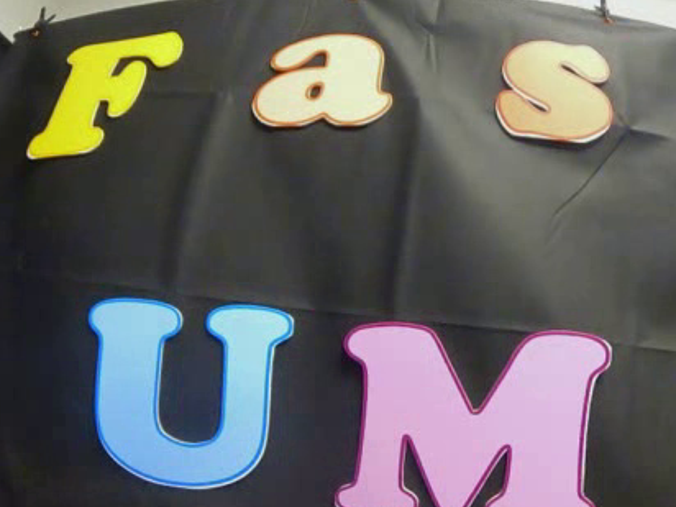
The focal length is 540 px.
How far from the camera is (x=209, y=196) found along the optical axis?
0.846 meters

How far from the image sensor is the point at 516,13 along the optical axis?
95.6 centimetres

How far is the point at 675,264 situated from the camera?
0.679m

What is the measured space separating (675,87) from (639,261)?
1.535 feet

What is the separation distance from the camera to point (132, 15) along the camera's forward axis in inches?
42.34

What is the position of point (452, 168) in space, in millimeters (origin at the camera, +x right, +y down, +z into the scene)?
(173, -154, 794)

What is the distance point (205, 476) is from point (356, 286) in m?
0.384

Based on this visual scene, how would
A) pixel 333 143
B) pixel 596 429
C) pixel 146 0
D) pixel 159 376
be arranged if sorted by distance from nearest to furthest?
pixel 596 429 < pixel 159 376 < pixel 333 143 < pixel 146 0

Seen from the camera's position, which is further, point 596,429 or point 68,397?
point 68,397

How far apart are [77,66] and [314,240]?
767mm

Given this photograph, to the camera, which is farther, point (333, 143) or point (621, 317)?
point (333, 143)

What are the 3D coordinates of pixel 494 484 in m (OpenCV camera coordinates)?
(0.203, 0.342, 0.603)

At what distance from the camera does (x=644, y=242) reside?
2.303 ft

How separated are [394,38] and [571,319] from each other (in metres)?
0.684

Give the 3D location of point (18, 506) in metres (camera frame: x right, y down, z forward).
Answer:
(-0.592, 0.469, 0.704)

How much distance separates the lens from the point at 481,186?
775mm

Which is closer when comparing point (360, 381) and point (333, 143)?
point (360, 381)

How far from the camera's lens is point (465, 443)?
0.628 m

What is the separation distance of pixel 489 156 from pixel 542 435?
487 millimetres

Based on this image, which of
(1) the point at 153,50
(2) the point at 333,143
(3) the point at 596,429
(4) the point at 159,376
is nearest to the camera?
(3) the point at 596,429

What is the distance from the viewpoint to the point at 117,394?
0.739m

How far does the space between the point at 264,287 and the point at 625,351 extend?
0.532 m

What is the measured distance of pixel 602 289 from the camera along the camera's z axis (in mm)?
681
